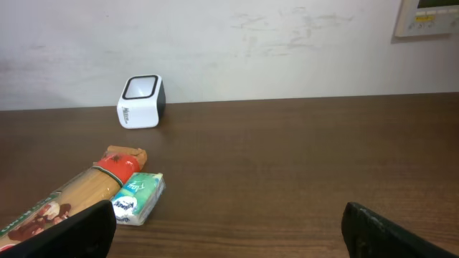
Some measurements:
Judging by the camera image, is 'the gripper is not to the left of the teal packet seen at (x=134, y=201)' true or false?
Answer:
True.
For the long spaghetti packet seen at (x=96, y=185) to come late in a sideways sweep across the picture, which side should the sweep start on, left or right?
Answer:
Right.
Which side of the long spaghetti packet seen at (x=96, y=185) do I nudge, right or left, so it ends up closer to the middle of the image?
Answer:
Left.
